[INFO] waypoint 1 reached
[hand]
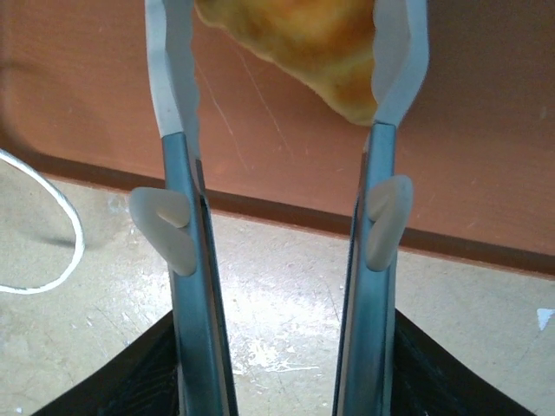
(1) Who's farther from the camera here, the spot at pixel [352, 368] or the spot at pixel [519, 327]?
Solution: The spot at pixel [519, 327]
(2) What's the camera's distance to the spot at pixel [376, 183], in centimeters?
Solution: Approximately 8.1 cm
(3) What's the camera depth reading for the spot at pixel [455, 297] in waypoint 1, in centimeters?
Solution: Approximately 19.2 cm
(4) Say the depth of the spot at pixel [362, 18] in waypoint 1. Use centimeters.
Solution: Approximately 13.1 cm
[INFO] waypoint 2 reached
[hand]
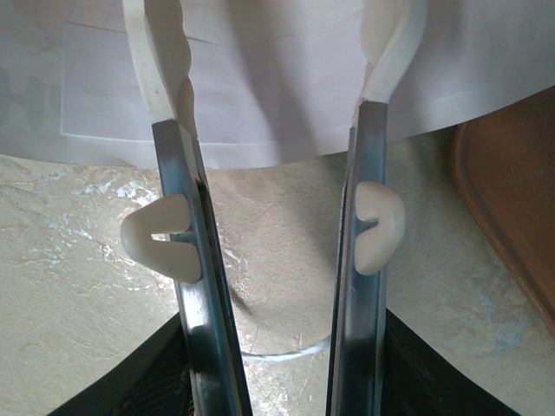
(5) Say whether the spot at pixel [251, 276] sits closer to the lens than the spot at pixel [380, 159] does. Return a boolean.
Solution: False
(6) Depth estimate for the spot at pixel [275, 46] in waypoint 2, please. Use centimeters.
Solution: Approximately 15.4 cm
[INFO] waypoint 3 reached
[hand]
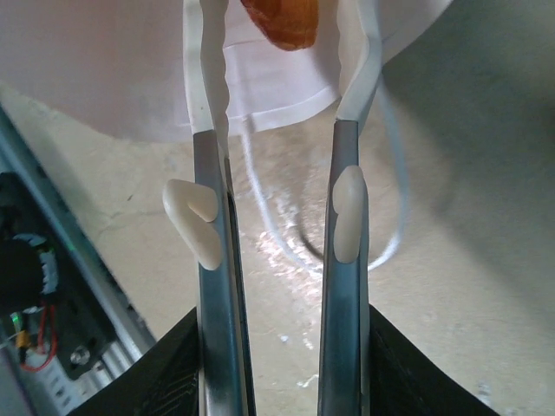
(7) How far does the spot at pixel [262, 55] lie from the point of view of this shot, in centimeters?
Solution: Approximately 20.6 cm
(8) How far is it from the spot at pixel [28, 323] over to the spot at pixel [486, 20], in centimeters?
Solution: Approximately 40.7 cm
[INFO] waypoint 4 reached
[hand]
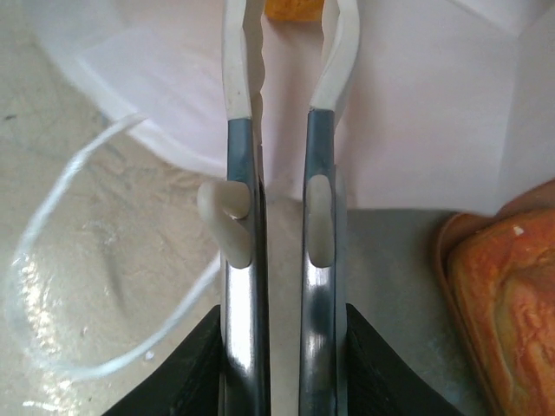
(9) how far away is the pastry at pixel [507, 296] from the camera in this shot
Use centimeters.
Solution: Approximately 19.7 cm
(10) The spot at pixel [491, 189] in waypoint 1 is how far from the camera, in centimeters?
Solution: Approximately 17.5 cm
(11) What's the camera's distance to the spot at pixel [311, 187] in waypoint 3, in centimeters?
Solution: Approximately 19.7 cm
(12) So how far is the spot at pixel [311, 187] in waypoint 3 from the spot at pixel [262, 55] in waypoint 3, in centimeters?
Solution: Approximately 8.6 cm
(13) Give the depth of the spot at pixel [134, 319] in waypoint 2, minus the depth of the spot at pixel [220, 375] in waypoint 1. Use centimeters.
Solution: 10.1 cm
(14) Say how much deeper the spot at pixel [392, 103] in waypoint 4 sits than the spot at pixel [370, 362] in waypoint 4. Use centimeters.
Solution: Approximately 18.2 cm
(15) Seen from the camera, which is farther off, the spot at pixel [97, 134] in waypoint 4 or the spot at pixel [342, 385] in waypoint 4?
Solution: The spot at pixel [97, 134] in waypoint 4
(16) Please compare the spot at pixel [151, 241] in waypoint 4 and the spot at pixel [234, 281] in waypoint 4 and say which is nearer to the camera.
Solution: The spot at pixel [234, 281] in waypoint 4
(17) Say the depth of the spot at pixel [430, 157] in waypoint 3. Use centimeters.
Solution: Approximately 16.9 cm
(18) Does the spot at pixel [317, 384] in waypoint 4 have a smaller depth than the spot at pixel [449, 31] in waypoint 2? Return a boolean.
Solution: True
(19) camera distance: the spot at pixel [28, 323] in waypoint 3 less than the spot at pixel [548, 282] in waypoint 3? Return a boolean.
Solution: False
